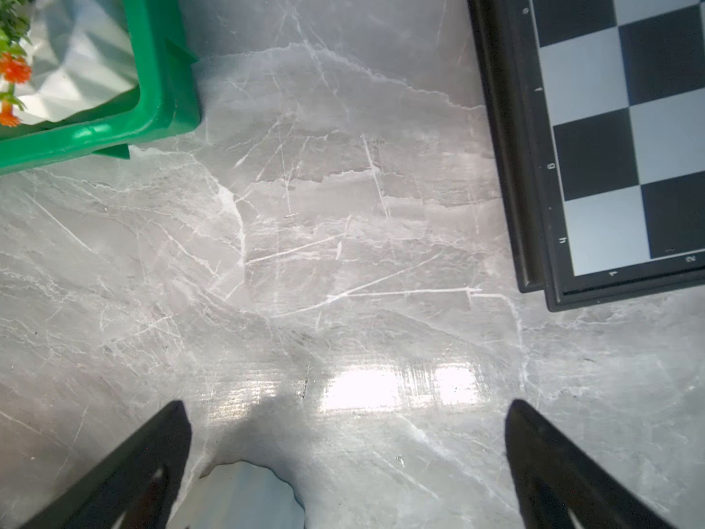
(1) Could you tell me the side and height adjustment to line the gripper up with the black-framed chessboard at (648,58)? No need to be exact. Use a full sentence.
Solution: Lining up the fingers on the black-framed chessboard means moving them 6 inches to the right and 4 inches up.
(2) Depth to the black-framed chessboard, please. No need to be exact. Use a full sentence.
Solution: The black-framed chessboard has a depth from the camera of 6 inches.
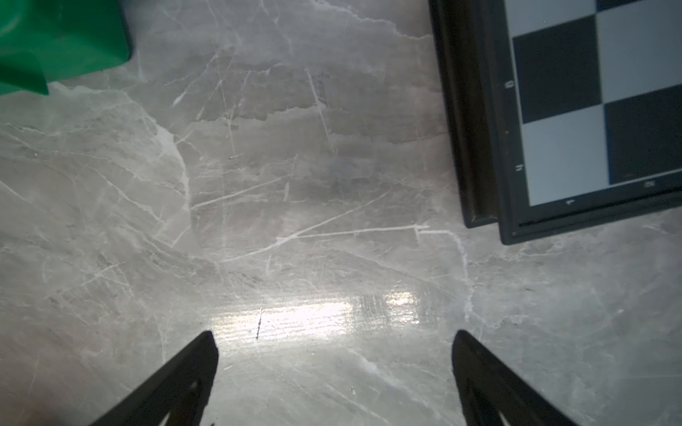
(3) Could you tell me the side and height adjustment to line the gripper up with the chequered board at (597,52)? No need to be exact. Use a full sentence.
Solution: Lining up the fingers on the chequered board means moving them 4 inches to the right and 4 inches up.
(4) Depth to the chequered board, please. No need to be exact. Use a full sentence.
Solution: The chequered board has a depth from the camera of 4 inches.
